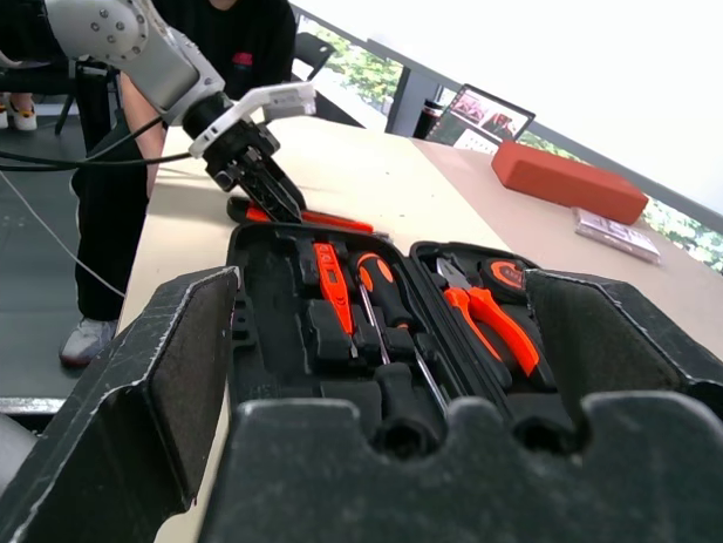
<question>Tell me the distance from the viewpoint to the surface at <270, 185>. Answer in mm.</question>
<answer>396 millimetres</answer>
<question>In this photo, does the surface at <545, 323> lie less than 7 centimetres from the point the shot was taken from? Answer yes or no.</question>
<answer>No</answer>
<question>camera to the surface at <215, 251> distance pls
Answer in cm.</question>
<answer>36.5 centimetres</answer>
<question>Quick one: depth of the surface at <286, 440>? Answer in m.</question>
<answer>0.046 metres</answer>
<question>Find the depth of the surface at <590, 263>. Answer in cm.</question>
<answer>57.9 centimetres</answer>
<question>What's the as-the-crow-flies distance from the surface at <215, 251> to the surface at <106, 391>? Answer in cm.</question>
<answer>32.2 centimetres</answer>
